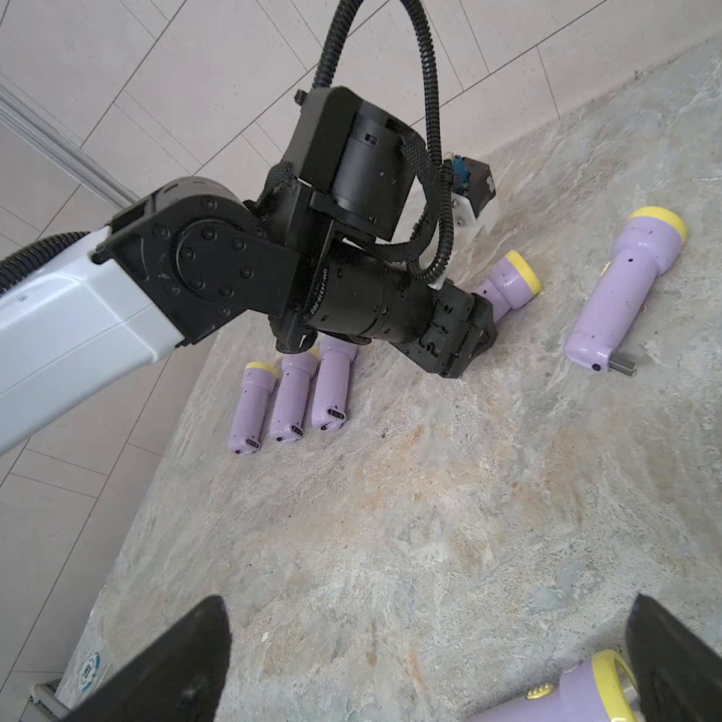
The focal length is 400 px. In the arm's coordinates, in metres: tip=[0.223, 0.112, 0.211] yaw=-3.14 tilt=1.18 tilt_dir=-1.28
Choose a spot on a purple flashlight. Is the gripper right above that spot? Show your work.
Purple flashlight: at (654, 234)
Spot straight below the gripper: (603, 661)
Error right in the picture ≈ 0.099 m
Error up in the picture ≈ 0.250 m
Picture right, in the arm's axes = (cos(yaw), sin(yaw)) = (cos(-3.14), sin(-3.14)) = (-1.000, -0.002)
Picture up, in the arm's axes = (-sin(yaw), cos(yaw)) = (0.002, -1.000)
Move = error right × picture right + error up × picture up = 0.099 × (-1.000, -0.002) + 0.250 × (0.002, -1.000) = (-0.099, -0.250) m
New position = tip + move = (0.223, 0.112) + (-0.099, -0.250) = (0.124, -0.138) m
Distance to move = √((-0.099)² + (-0.250)²) = 0.269 m
Lined up (within 0.02 m)? 0.269 ≥ 0.02, so no
